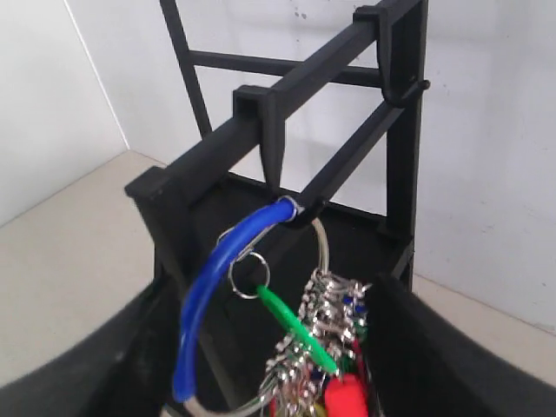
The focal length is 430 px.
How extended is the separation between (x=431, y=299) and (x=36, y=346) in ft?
1.719

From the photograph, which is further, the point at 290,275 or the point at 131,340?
the point at 290,275

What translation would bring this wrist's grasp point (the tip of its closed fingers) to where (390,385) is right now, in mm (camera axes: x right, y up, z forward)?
(22, -5, -38)

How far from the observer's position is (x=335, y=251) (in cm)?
37.8

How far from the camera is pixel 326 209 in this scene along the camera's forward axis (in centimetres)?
42.3

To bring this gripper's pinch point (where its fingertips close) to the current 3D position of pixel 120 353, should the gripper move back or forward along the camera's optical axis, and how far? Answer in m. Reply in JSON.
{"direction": "back", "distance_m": 0.045}

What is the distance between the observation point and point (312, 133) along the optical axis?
558mm

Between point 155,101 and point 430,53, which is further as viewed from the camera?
point 155,101

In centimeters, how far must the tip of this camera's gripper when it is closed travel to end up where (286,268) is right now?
25.8

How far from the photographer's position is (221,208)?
47.1cm

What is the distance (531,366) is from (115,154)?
84.8 cm

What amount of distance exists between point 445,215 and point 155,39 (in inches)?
19.59

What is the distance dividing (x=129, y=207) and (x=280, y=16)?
0.481m

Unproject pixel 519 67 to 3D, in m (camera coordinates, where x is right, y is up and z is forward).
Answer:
(0.197, 0.100, 0.350)

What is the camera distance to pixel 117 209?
0.803 metres

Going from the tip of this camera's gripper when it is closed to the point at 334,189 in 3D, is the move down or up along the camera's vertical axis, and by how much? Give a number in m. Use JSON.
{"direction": "up", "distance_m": 0.032}

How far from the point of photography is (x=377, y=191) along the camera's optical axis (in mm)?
535

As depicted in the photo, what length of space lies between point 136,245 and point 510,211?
1.798 feet

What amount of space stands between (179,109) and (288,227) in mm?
594

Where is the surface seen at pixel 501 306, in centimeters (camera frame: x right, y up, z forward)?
(26.5, -13.6, 51.0)

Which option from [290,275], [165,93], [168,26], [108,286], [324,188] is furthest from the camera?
[165,93]

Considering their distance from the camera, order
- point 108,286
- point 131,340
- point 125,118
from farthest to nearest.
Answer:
point 125,118 → point 108,286 → point 131,340

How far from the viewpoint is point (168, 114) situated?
0.776 metres

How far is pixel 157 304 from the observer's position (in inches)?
3.67

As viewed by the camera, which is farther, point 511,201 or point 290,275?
point 511,201

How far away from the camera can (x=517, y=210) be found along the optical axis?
42.4 centimetres

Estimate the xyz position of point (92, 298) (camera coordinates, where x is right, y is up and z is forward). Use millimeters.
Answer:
(-270, -158, 633)
